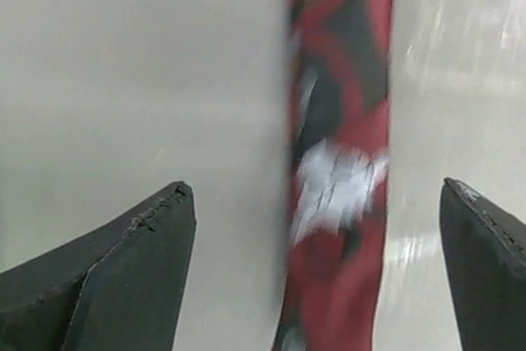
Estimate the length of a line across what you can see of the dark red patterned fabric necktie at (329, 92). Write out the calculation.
True span ~ 3.5 cm
Edge pixels: (292, 91), (388, 95)
Span in the image = sqrt((388 - 292)**2 + (95 - 91)**2) = 96 px
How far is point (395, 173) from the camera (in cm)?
21.8
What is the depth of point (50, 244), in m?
0.231
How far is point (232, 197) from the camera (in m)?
0.223
